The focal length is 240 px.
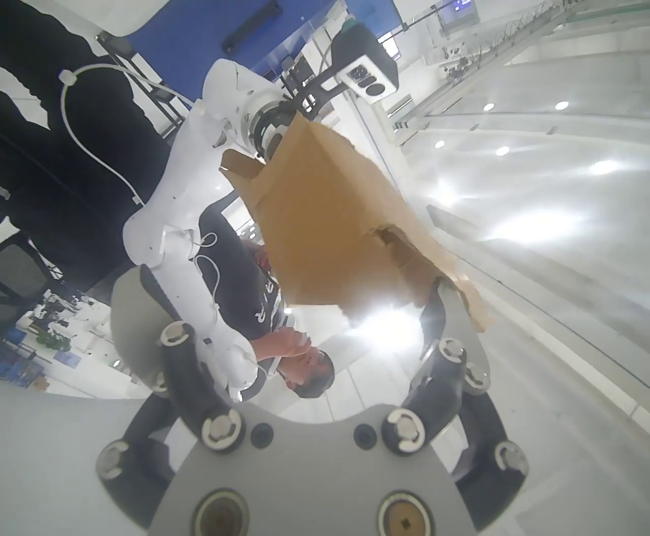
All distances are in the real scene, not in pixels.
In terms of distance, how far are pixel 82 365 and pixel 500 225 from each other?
9863 mm

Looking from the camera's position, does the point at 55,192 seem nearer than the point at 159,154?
Yes

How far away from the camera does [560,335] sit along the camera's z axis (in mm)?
3605

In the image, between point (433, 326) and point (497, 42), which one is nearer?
point (433, 326)

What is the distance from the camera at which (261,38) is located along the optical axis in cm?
46.5

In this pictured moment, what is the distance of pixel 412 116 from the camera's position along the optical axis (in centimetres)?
602.3

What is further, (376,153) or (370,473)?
(376,153)

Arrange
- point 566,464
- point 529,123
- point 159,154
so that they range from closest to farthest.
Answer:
point 159,154
point 566,464
point 529,123

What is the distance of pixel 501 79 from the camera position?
496.7cm

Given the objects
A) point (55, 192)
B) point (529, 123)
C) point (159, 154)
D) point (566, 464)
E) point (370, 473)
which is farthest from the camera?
point (529, 123)

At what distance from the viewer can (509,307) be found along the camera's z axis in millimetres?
4272

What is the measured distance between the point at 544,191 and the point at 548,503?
4912 millimetres

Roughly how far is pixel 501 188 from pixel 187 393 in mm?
6104

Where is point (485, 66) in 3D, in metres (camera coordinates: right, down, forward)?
(3.684, -4.373, 4.887)

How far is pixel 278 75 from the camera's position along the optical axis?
0.898m

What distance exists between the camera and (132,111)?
2.011ft

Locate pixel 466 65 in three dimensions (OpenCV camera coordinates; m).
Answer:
(3.525, -4.729, 5.310)

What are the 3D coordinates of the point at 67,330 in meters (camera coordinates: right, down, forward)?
(-6.061, 1.519, 5.558)

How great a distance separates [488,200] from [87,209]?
19.946ft

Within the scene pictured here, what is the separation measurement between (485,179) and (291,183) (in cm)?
623.8

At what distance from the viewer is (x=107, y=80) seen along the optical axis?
1.813 feet

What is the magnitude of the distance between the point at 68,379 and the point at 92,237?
7.684 m

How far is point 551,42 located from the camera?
13.266 ft
